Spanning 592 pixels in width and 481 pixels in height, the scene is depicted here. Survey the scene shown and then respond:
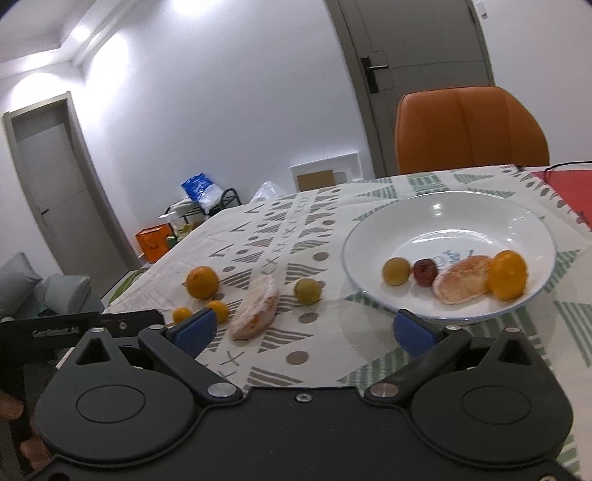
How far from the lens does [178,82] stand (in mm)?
1671

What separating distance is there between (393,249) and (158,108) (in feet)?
7.424

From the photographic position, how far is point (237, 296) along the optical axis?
322mm

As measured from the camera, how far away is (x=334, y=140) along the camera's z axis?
1.679 meters

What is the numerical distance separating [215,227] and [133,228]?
253.7 centimetres

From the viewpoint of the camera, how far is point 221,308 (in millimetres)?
281

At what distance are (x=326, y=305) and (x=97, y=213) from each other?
9.574 ft

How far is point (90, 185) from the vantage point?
2.097 m

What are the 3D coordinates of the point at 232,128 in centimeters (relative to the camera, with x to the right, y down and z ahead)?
(-50.8, -82.1, 179.2)

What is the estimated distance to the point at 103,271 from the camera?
2.243 m

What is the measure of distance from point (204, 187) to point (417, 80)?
1.655m

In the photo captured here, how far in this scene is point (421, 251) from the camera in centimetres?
28.0

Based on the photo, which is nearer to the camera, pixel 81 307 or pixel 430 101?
pixel 430 101

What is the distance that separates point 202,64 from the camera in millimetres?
1569

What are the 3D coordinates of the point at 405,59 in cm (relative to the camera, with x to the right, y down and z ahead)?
(60.1, -109.5, 128.9)

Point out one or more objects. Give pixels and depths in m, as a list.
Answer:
- red fruit (424, 272): 0.224 m
- peeled segment (461, 283): 0.201 m
- orange (507, 274): 0.168 m
- bowl (370, 237): 0.294 m
- green fruit (396, 271): 0.238 m

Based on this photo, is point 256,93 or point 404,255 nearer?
point 404,255

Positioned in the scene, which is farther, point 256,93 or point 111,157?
point 111,157
